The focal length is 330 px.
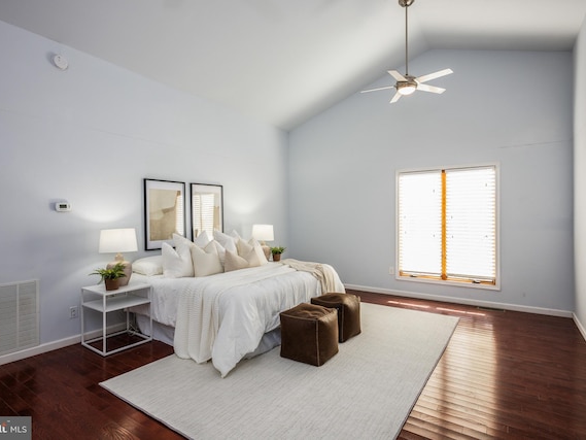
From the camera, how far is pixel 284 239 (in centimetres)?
690

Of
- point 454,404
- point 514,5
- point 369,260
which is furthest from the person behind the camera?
point 369,260

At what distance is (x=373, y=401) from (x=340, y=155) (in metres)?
4.68

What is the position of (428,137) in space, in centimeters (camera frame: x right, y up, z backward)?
(224, 136, -544)

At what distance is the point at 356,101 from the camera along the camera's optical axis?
616 centimetres

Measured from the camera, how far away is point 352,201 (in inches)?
244

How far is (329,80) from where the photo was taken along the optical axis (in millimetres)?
5491

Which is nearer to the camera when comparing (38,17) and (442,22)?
(38,17)

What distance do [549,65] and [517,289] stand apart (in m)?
3.14

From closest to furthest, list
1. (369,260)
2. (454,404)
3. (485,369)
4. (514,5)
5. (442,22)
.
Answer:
(454,404) → (485,369) → (514,5) → (442,22) → (369,260)

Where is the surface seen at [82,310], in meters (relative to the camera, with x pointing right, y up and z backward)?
(-2.28, -0.98, -3.54)

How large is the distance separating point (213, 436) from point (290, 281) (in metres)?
1.86

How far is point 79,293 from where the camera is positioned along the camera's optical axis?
3656 millimetres

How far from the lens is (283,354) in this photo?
3.22 meters

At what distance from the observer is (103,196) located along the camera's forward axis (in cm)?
388

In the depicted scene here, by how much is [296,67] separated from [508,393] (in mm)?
4566

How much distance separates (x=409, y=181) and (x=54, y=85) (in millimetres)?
5100

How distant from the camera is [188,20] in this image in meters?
3.56

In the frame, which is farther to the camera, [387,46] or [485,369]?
[387,46]

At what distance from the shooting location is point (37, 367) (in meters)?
3.05

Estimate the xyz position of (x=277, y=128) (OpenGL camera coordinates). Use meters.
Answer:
(-0.32, 1.88, -6.73)

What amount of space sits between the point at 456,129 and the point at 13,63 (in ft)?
18.6

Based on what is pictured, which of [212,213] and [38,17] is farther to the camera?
[212,213]
